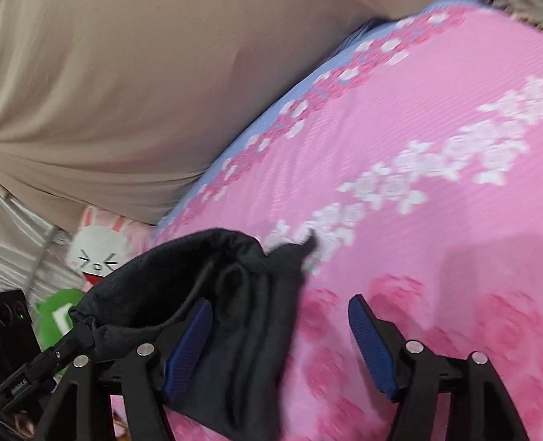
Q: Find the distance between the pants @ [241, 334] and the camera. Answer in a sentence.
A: It's roughly 167 mm from the lens.
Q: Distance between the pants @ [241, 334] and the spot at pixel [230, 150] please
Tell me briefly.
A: Roughly 492 mm in a straight line.
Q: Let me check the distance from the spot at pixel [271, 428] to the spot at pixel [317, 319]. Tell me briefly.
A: Roughly 83 mm.
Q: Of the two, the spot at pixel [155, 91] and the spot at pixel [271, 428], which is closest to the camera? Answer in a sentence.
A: The spot at pixel [271, 428] is closer.
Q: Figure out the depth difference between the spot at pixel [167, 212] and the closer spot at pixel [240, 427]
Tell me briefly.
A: Something like 748 mm.
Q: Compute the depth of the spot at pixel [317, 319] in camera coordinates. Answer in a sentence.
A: It's about 151 mm away.
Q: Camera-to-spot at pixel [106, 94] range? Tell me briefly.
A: About 390 mm from the camera.
